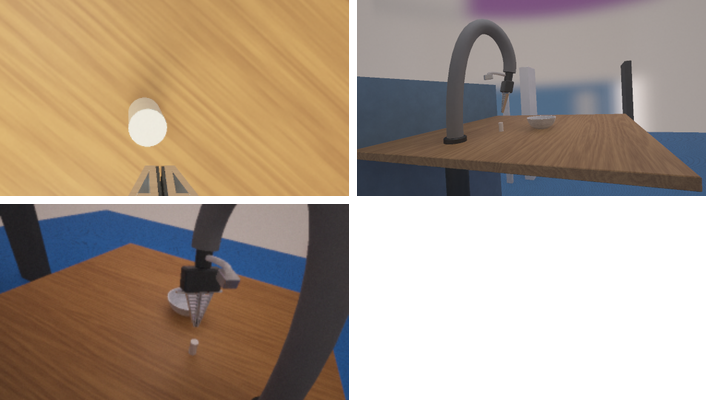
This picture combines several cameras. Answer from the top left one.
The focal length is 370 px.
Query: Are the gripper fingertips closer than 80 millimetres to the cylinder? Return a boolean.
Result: true
